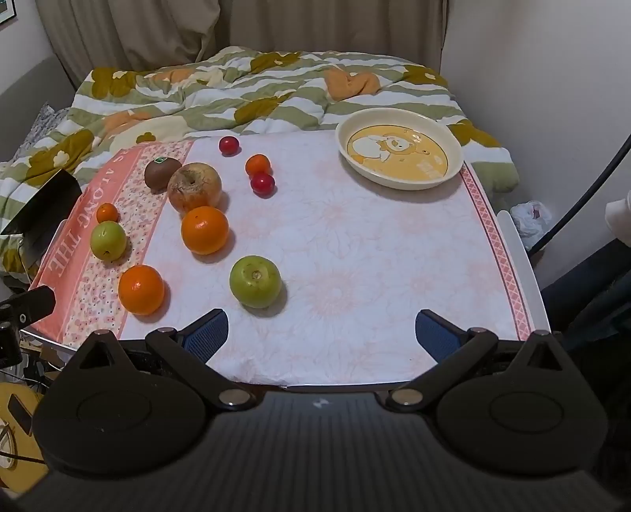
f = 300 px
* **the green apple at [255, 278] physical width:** 2.0 inches
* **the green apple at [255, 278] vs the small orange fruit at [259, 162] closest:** The green apple
